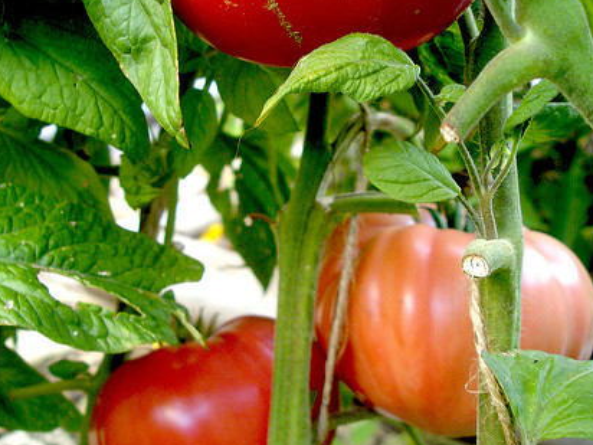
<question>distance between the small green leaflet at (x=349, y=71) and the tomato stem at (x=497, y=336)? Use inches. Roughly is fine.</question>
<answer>4 inches.</answer>
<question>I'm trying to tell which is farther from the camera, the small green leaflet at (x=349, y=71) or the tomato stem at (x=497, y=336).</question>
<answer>The tomato stem.</answer>
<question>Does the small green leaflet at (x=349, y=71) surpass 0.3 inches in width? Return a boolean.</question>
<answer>True</answer>
